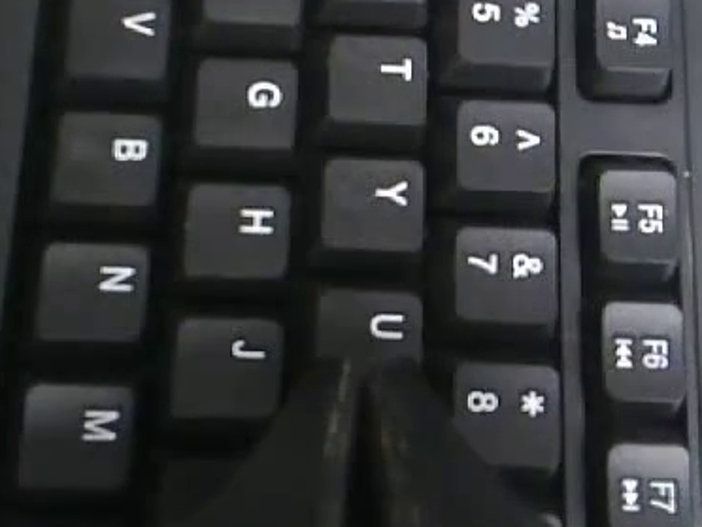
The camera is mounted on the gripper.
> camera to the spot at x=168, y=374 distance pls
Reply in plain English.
About 12.6 centimetres.
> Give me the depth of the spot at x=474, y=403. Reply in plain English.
Maybe 12.6 centimetres.
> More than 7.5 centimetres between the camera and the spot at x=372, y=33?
Yes.
